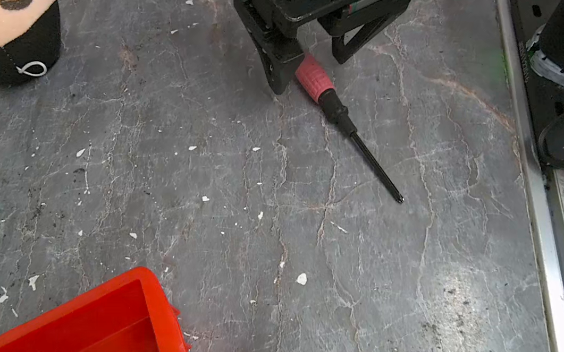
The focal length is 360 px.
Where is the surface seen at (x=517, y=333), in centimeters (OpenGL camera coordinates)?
(14.6, -9.3, -23.0)

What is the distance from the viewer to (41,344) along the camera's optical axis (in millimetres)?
200

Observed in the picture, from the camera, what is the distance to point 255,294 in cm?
24.8

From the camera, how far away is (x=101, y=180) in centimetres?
30.3

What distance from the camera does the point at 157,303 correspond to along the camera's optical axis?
189 millimetres

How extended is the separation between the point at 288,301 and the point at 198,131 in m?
0.165

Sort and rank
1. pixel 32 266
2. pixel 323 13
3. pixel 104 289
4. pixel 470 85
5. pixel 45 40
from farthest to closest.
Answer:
pixel 45 40 → pixel 470 85 → pixel 32 266 → pixel 323 13 → pixel 104 289

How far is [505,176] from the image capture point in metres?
0.286

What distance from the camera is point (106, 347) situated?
0.758 ft

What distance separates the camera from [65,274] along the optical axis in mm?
262

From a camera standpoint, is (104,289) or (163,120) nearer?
(104,289)

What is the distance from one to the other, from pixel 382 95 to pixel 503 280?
0.553 ft

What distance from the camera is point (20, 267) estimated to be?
26.6 centimetres

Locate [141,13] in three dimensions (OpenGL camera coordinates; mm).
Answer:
(-167, 178, -419)

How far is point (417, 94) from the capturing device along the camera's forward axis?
331 mm

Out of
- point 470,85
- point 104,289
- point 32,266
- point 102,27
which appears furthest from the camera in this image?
point 102,27

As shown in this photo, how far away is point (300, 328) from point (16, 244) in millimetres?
239

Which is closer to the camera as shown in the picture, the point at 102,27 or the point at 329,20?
the point at 329,20

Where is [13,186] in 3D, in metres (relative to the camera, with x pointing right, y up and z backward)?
(-0.244, -0.009, -0.306)

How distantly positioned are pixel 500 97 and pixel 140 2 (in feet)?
1.297

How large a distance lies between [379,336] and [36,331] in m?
0.207

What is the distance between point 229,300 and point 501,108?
26.8cm

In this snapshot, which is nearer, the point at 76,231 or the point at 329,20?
the point at 329,20
